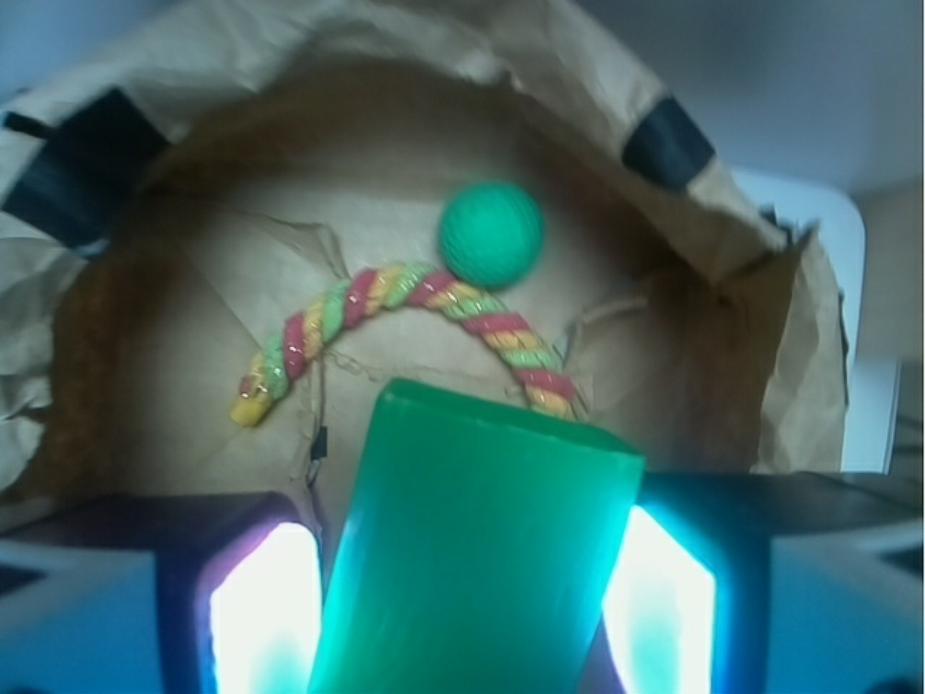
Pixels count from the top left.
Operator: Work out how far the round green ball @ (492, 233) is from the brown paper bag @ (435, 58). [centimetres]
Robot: 6.6 cm.
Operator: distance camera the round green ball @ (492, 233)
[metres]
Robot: 0.176 m.
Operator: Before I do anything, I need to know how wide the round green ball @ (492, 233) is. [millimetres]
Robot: 40 mm.
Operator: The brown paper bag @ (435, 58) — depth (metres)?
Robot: 0.123 m.
